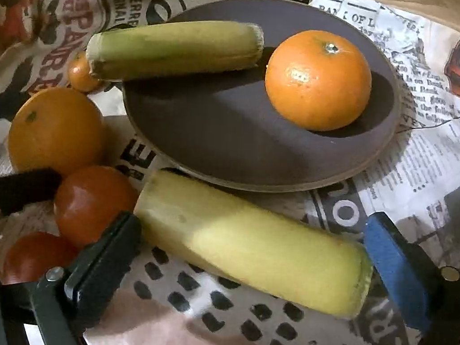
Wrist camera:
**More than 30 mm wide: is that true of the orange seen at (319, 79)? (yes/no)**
yes

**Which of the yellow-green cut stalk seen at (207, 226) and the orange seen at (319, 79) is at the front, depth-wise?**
That's the yellow-green cut stalk.

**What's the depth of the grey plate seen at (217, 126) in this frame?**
It's about 165 mm away.

